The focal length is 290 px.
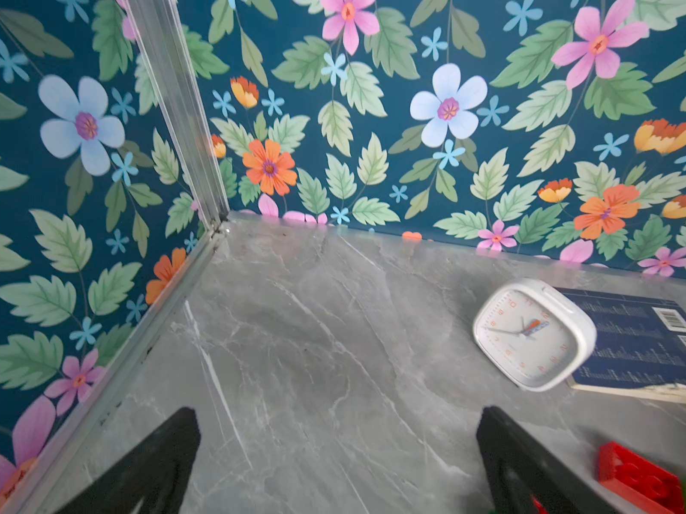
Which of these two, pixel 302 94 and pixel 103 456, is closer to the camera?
pixel 103 456

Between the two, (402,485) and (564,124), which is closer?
(402,485)

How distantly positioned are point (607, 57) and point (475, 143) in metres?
0.147

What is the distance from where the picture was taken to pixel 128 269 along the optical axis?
1.239ft

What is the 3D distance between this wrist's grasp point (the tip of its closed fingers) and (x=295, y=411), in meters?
0.217

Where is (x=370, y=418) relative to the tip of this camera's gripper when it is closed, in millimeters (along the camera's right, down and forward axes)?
(27, 98, 190)

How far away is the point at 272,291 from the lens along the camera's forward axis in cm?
38.5

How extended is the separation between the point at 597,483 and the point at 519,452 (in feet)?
0.957

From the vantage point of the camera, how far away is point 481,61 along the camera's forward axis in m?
0.337

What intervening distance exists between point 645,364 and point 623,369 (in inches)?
1.21

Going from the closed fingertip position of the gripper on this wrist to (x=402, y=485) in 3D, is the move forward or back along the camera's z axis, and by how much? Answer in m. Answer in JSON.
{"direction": "forward", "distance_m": 0.154}

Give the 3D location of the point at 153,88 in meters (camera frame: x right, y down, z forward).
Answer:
(-0.246, -0.204, 0.374)

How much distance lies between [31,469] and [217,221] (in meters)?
0.336

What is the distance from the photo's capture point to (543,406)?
0.974ft

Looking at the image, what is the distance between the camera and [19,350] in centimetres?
27.5

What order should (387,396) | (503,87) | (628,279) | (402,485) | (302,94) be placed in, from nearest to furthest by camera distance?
(402,485) → (387,396) → (503,87) → (302,94) → (628,279)

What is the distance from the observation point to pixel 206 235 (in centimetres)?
46.2

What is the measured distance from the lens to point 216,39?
0.370 metres

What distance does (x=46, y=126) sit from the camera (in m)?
0.275

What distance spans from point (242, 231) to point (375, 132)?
0.250 metres

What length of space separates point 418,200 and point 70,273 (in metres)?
0.451

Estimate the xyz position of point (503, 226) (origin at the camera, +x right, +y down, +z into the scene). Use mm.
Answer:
(257, -45, 459)

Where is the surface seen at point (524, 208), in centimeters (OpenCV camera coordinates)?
(27.6, -6.9, 43.6)

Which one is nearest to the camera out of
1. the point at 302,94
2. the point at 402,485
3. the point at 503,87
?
the point at 402,485

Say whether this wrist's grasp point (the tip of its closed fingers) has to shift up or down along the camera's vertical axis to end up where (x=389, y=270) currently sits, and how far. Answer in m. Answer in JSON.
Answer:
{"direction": "up", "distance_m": 0.033}

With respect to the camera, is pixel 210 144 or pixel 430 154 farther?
pixel 210 144

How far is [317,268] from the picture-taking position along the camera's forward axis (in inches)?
16.34
